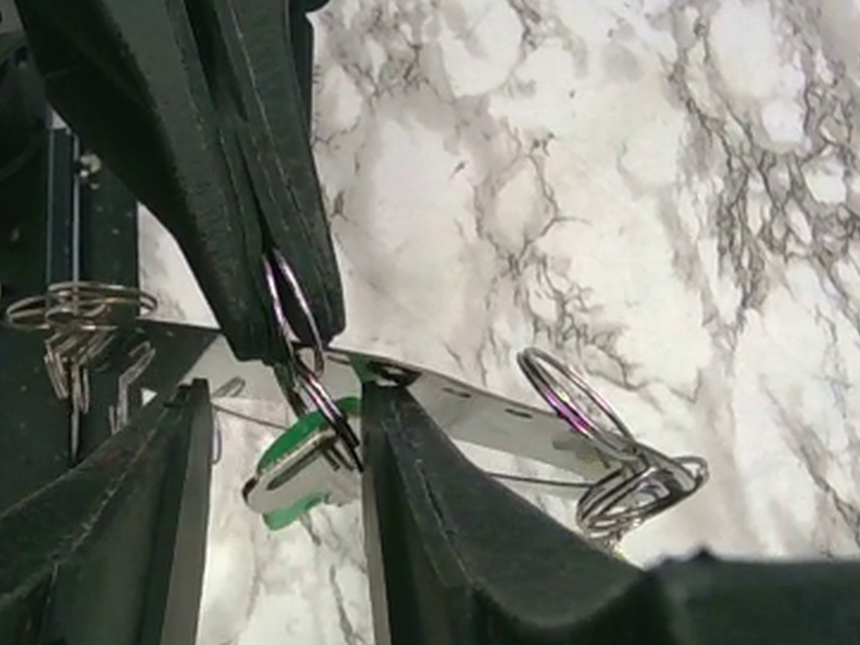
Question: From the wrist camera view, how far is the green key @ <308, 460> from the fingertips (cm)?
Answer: 1.1

